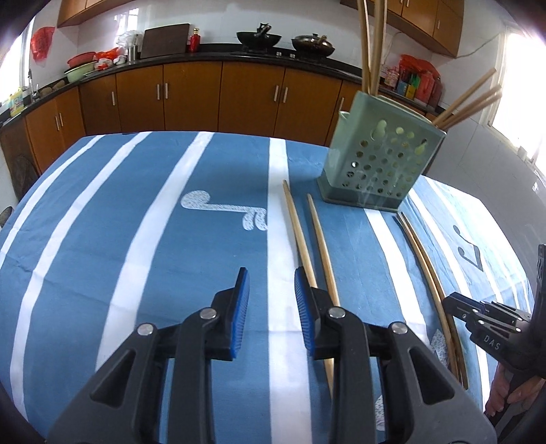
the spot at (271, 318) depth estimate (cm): 14.9
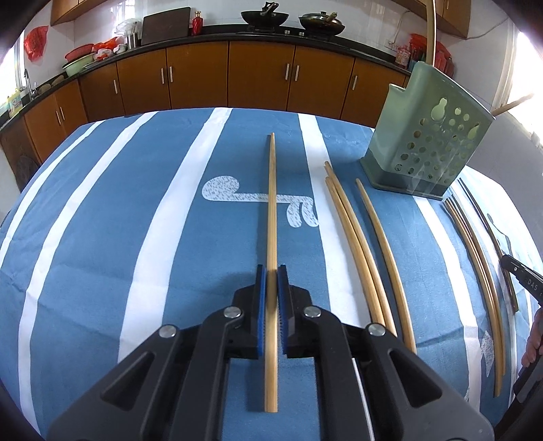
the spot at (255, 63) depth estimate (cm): 95.2
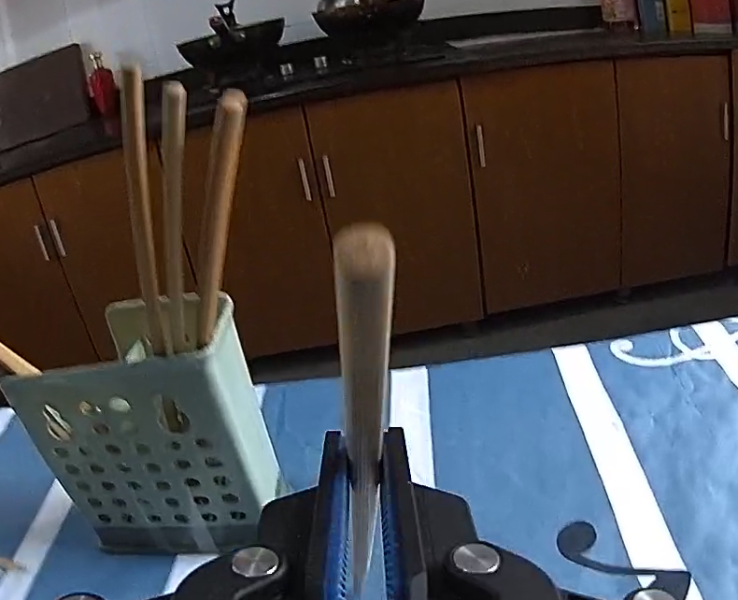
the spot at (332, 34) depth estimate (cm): 149.3
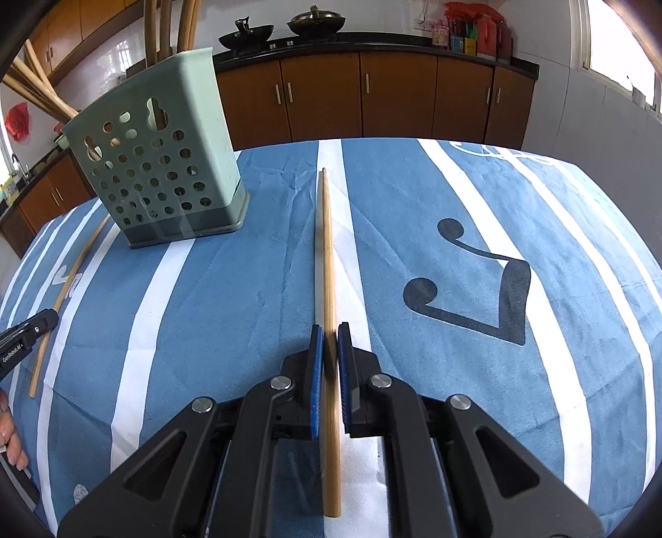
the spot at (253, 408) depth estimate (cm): 6.2
